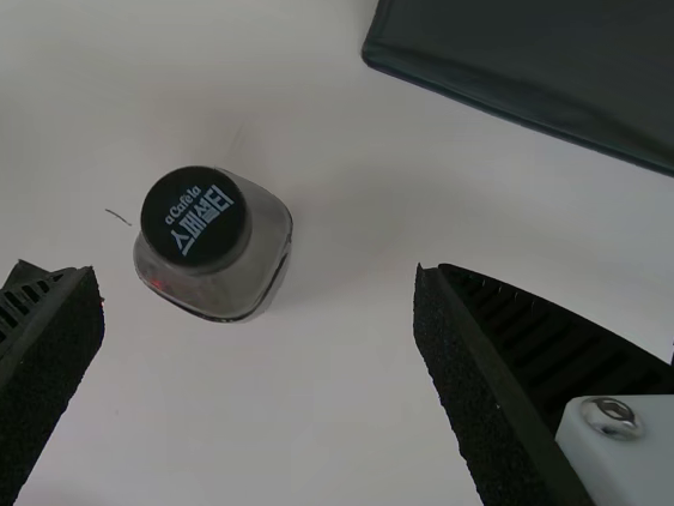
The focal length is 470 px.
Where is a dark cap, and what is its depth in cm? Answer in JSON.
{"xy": [196, 228], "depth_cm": 16.9}
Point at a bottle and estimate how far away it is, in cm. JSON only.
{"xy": [212, 246], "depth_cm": 16.9}
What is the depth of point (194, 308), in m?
0.21
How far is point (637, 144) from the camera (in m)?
0.33
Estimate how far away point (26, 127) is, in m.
0.35
